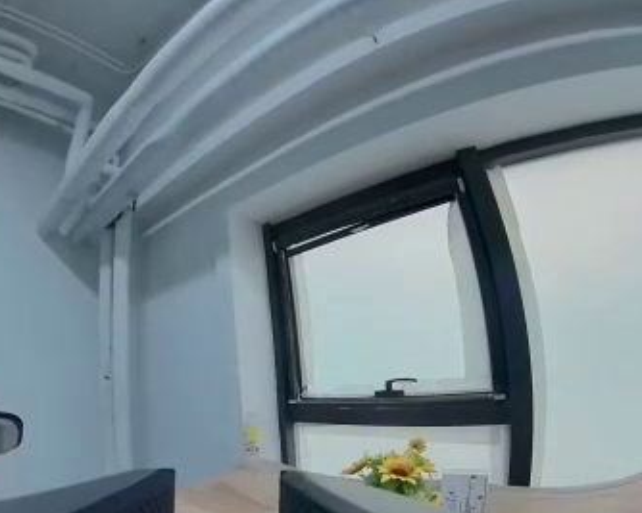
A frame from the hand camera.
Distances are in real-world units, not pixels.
the point at <412, 91> / the point at <27, 431> distance - 2284 millimetres
the point at <412, 91> camera distance - 971 millimetres
spatial distance the point at <444, 312> to the point at <398, 216> - 399 millimetres
the point at <289, 464> depth - 1060 millimetres
range delta the point at <18, 321> minus the point at <27, 431> - 181 millimetres
